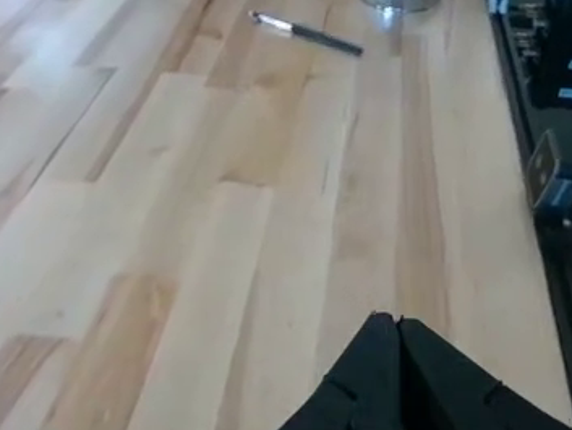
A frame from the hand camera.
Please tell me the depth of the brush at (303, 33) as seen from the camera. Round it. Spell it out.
fifty-five centimetres
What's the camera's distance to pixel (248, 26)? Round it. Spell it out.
fifty-six centimetres
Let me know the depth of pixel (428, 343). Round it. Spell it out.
nine centimetres
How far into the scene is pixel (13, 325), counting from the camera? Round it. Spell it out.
thirty-two centimetres
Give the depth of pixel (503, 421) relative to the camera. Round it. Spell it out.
six centimetres
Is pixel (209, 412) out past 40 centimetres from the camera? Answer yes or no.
no
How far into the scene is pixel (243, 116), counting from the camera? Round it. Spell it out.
forty-five centimetres
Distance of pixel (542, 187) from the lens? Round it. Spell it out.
thirty-four centimetres
